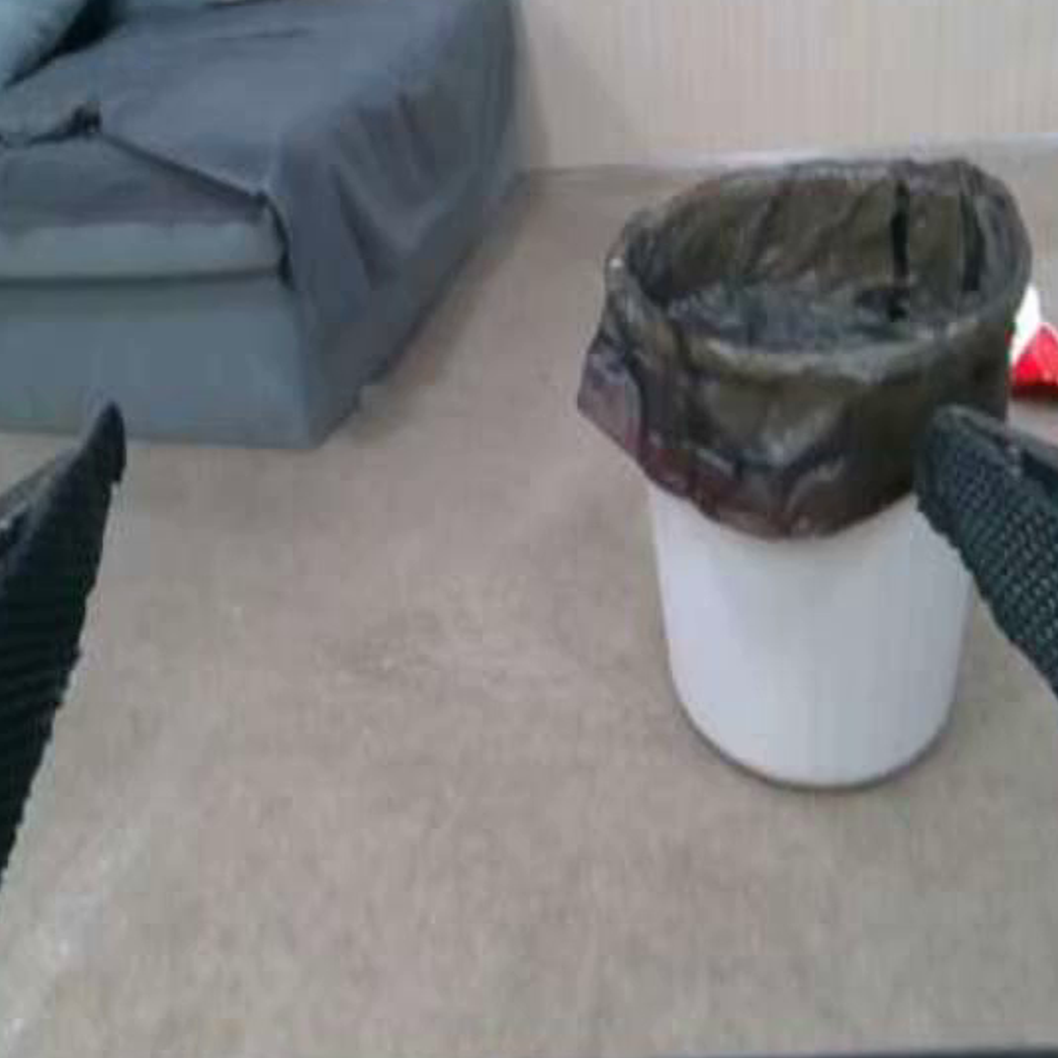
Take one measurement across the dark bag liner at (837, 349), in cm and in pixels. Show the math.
Physical size ≈ 23.7 cm
Edges: (590, 349), (1007, 349)
Size in pixels = 1007 - 590 = 417 px
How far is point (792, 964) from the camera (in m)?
0.538
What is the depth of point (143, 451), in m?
1.186
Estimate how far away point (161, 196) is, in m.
1.016
